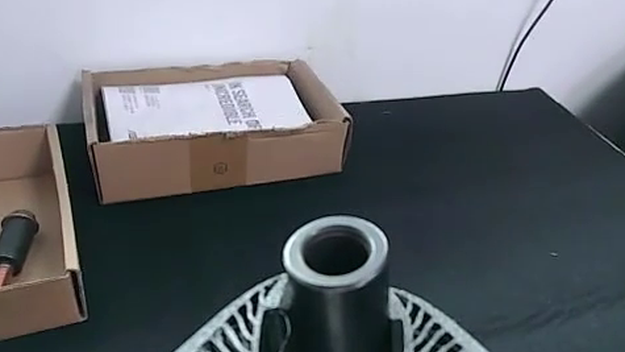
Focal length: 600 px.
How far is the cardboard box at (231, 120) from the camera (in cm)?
43.8
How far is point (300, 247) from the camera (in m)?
0.12
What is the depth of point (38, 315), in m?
0.33
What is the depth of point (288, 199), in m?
0.47
